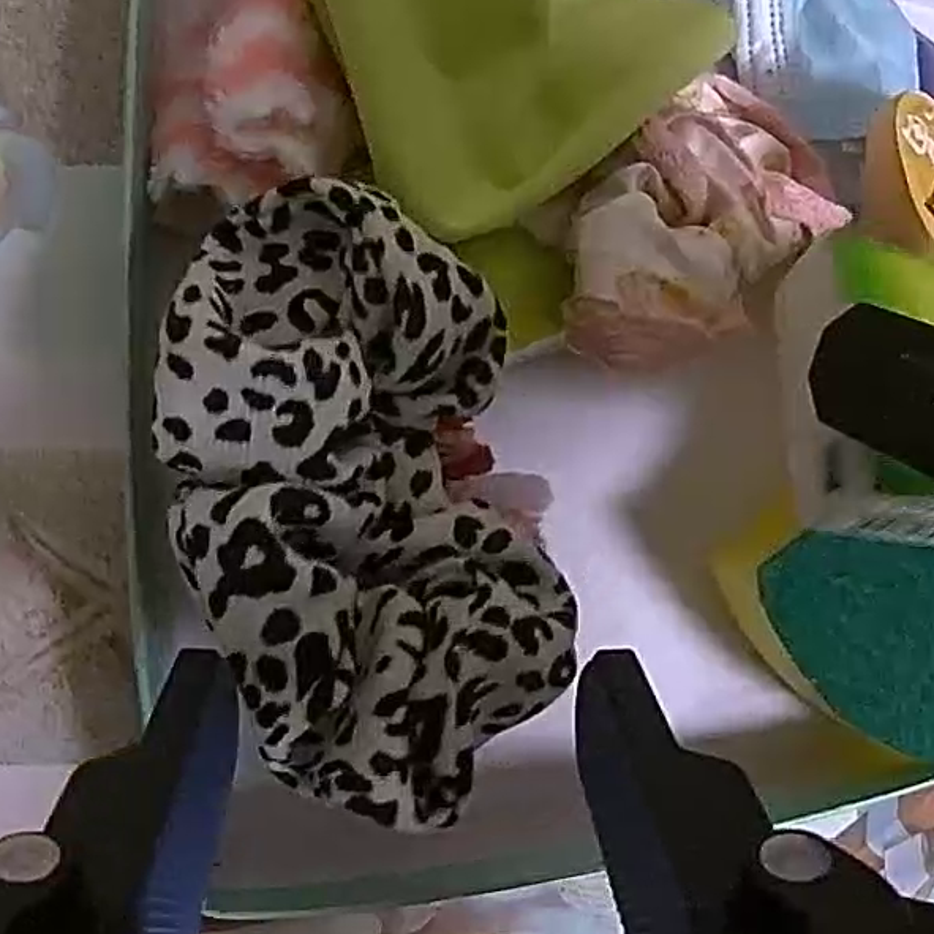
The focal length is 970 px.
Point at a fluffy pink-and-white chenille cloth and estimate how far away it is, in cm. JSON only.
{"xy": [247, 87], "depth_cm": 15.6}
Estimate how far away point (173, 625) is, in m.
0.169
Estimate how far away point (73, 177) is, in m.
0.195
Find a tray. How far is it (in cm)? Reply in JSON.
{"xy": [139, 229], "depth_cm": 16.9}
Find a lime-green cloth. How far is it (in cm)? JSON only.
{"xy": [468, 24], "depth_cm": 16.9}
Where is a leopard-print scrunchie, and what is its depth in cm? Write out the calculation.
Location: (342, 482)
Edges: (275, 187), (439, 830)
Size in pixels = √((439 − 275)² + (830 − 187)²) = 664 px
True size ≈ 10.3 cm
Distance from the camera = focal length × true size ÷ size in pixels = 970 × 10.3 ÷ 664 = 15.0 cm
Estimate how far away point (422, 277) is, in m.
0.155
